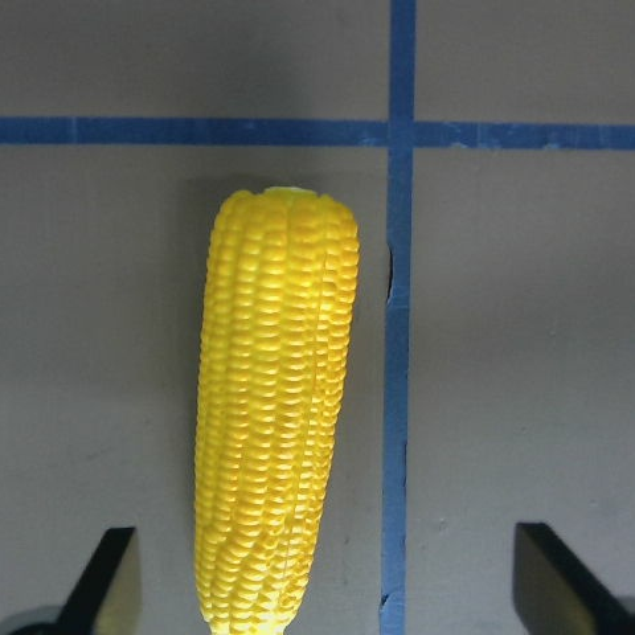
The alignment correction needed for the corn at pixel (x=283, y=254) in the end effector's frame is 0.9 cm to the left and 7.4 cm up.
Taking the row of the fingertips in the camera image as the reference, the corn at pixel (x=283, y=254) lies above it.
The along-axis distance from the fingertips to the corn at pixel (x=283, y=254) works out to 3.6 cm.
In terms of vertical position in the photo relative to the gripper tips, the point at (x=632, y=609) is further down.
